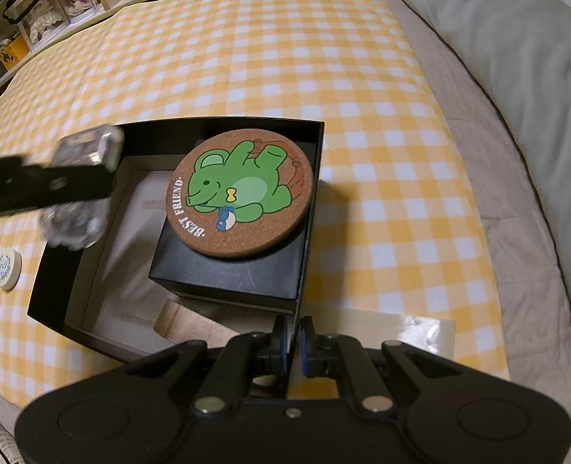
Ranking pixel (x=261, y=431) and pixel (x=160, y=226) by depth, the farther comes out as pixel (x=160, y=226).
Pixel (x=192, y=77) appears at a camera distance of 32.0 cm.
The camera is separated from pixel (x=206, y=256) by 16.8 cm.
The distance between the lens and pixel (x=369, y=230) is 22.3 cm.
